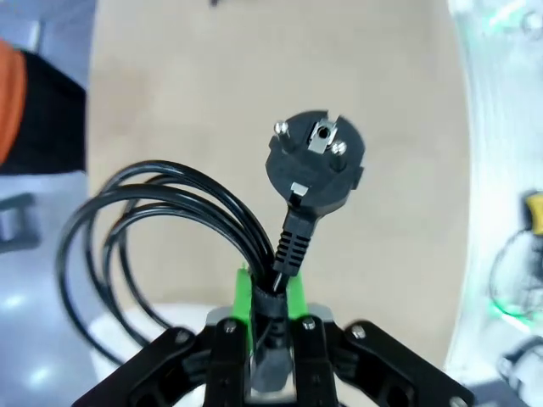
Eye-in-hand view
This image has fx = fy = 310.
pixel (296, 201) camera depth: 11.4 centimetres
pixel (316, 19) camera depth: 38.2 centimetres
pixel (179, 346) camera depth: 9.4 centimetres
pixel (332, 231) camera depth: 41.8 centimetres
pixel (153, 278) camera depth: 45.3 centimetres
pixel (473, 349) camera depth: 55.4 centimetres
